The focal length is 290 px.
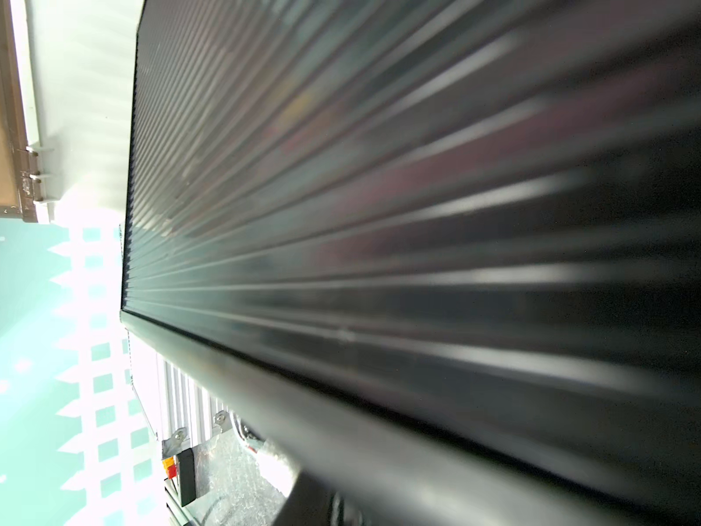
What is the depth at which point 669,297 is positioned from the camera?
3.2cm

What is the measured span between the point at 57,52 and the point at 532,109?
443 millimetres

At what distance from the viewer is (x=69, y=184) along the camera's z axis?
34.4 centimetres

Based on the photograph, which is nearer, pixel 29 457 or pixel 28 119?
pixel 28 119

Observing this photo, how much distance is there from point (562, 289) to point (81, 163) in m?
0.463

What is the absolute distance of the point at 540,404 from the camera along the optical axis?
1.61 inches

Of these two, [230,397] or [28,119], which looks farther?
[28,119]

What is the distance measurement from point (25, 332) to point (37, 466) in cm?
22.1

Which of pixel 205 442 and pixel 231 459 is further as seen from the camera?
pixel 231 459

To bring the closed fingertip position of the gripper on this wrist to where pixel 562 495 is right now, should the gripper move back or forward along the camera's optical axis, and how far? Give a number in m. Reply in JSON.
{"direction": "back", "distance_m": 0.058}

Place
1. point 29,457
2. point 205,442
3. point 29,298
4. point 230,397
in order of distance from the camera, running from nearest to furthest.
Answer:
point 205,442 → point 230,397 → point 29,457 → point 29,298

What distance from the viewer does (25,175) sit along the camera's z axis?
32.3 cm

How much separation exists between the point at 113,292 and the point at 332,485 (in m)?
0.803

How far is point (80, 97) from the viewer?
323 millimetres

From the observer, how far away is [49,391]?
0.587 metres

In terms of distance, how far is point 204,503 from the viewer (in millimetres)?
87

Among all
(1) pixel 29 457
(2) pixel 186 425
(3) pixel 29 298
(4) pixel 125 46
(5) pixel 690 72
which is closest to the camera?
(5) pixel 690 72

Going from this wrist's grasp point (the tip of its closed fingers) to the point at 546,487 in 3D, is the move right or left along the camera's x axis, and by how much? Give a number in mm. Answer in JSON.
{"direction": "right", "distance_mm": 21}

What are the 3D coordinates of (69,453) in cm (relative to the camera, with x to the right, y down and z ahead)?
(-52.1, 32.9, 58.4)

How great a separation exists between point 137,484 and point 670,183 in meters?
0.870

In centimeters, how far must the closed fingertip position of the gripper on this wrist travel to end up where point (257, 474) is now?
23.3

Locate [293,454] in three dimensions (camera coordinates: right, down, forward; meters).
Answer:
(-0.014, 0.045, 0.076)

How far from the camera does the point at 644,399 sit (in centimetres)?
3.3

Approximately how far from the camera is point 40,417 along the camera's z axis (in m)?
0.575

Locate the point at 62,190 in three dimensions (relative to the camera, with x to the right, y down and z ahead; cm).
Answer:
(-31.9, -7.6, 34.2)

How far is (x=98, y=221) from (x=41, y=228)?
40.9 cm

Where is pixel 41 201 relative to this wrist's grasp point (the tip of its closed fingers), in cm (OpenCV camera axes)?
(-33.7, -11.0, 23.6)
